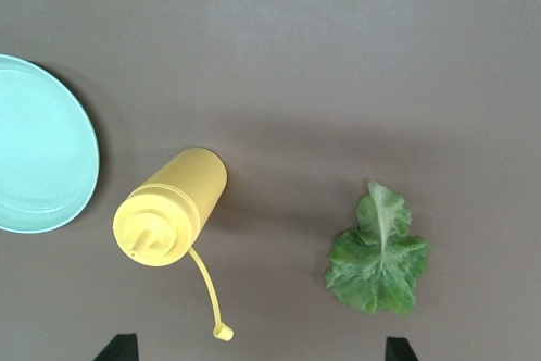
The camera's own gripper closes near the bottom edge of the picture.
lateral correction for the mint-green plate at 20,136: left
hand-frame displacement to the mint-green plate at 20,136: left by 29.5 cm; up by 8.8 cm; forward by 32.2 cm
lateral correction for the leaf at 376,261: right
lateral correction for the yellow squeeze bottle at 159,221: left
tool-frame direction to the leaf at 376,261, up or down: down
